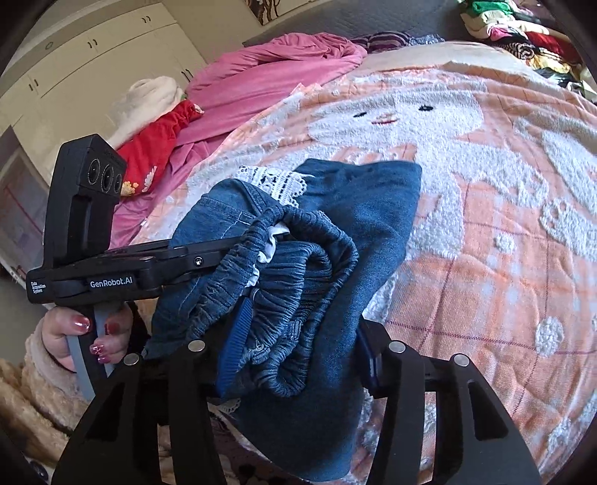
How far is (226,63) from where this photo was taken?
0.626 m

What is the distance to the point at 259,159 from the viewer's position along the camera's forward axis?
384 millimetres

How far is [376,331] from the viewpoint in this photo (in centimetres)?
8.7

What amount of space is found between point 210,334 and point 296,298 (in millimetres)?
42

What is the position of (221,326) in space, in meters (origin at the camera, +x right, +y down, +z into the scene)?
(-0.031, 0.033, 0.086)

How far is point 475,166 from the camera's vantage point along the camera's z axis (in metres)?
0.153

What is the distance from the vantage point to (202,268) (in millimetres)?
128

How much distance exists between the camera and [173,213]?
0.453 metres

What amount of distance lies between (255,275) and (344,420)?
0.264 feet

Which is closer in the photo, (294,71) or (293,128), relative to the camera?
(293,128)

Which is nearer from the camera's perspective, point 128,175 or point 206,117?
point 128,175

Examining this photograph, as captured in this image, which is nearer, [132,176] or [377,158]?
[377,158]

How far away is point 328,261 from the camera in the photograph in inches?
4.64

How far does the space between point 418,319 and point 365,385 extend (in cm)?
6.4

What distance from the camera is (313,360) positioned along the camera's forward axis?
9.4cm

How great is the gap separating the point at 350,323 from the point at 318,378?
1.15 inches

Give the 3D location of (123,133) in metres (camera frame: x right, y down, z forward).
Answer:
(-0.609, -0.392, 0.563)
